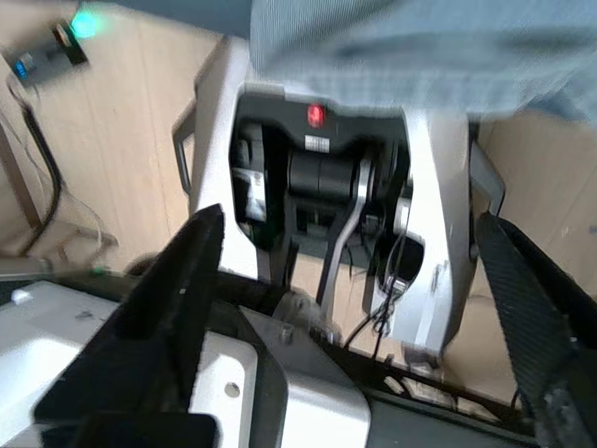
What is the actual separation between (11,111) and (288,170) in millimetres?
1164

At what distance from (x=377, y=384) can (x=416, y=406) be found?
28mm

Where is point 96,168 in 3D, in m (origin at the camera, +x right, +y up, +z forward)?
(-0.677, 0.185, 1.365)

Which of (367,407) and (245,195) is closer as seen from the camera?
(367,407)

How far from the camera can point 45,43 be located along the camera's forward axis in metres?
1.12

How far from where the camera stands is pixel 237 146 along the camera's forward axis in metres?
0.75

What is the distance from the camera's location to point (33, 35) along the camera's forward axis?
3.763 feet

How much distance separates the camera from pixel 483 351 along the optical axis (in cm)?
108.6

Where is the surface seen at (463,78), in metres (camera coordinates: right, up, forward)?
(0.080, 0.070, 0.189)

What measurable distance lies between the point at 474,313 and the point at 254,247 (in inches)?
24.34

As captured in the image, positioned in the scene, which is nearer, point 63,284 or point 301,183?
point 63,284

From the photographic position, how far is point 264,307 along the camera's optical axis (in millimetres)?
356

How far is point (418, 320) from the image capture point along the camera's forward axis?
90.7 cm

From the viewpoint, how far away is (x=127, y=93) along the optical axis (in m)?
1.14

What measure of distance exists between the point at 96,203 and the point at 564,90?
1.54m

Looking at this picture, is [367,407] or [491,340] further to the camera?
[491,340]

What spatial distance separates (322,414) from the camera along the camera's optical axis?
234mm

